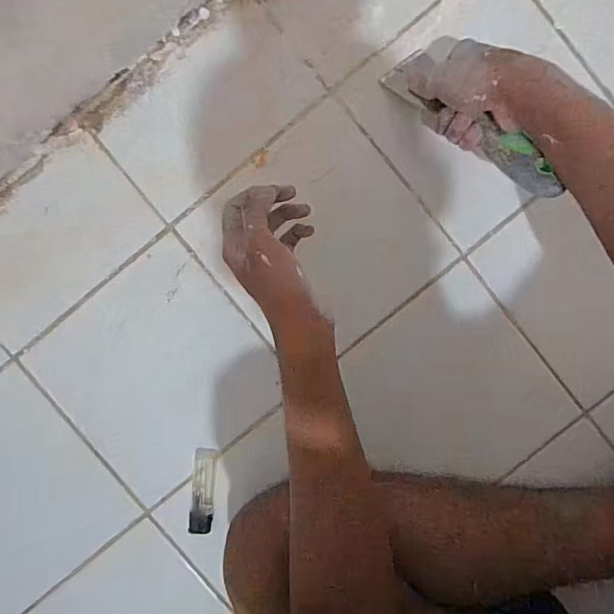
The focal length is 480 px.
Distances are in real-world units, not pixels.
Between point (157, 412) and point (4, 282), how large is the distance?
0.197 metres

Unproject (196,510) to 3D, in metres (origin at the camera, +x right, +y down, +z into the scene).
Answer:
(-0.109, 0.200, 0.467)

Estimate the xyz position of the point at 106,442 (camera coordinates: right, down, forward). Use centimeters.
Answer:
(-19.7, 13.3, 46.7)

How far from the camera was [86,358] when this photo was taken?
45.8 cm

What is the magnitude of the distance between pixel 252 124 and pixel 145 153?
10.6 centimetres

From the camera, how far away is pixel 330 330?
1.190ft

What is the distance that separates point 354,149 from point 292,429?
26.4 centimetres

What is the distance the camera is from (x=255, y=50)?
444 millimetres

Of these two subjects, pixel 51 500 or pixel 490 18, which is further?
pixel 51 500

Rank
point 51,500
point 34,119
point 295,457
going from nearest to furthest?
point 295,457, point 34,119, point 51,500

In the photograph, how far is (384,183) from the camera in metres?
0.454

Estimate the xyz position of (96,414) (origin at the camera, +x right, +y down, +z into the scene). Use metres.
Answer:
(-0.205, 0.104, 0.462)

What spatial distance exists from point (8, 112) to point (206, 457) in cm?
35.5

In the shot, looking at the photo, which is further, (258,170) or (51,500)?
(51,500)

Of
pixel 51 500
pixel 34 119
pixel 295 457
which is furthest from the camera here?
pixel 51 500

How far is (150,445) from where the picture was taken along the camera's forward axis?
472 millimetres

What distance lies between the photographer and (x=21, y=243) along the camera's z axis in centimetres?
46.5

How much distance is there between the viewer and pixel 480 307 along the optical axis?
0.461 meters

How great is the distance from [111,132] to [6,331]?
223mm

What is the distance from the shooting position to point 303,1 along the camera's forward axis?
44.3 cm

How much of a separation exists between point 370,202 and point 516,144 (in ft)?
0.465

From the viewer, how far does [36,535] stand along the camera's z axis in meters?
0.617
